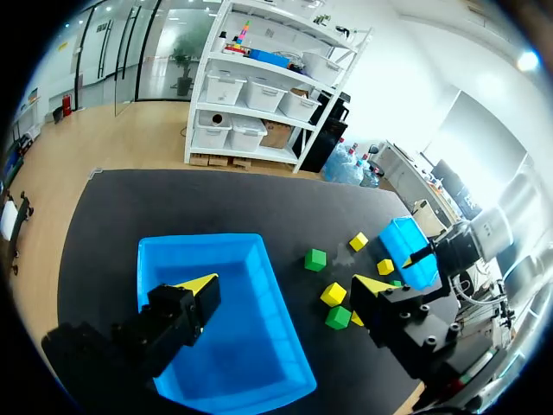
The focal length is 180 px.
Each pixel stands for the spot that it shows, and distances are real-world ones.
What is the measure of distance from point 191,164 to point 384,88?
8.450 ft

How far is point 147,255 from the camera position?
185 millimetres

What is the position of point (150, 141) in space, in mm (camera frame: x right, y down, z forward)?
(-1378, -718, 1394)

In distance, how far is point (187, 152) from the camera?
1.33m

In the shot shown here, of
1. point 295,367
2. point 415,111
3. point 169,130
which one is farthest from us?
point 415,111

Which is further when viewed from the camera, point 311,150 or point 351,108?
point 351,108

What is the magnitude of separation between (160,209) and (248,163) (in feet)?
4.67

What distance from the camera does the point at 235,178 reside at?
1.377ft

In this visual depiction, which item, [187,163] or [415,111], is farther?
[415,111]

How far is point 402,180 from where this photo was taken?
2696mm

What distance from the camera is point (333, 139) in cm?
176.4

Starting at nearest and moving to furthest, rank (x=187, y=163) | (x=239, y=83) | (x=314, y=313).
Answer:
(x=314, y=313) < (x=239, y=83) < (x=187, y=163)

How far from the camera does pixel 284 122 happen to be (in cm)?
141.5

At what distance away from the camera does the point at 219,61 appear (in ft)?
3.80

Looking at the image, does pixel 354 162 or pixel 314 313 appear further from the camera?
pixel 354 162

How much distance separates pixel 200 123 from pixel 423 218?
2235mm

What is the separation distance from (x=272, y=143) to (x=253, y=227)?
1.54 m

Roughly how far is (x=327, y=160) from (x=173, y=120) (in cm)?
200.4

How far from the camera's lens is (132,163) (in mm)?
1138

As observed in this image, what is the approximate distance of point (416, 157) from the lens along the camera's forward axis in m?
2.66

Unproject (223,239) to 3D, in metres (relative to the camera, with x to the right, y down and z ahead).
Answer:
(-0.082, 0.038, 0.230)

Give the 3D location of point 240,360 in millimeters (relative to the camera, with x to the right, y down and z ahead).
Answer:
(-61, 204, 182)

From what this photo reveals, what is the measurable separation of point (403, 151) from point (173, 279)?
3.14 m
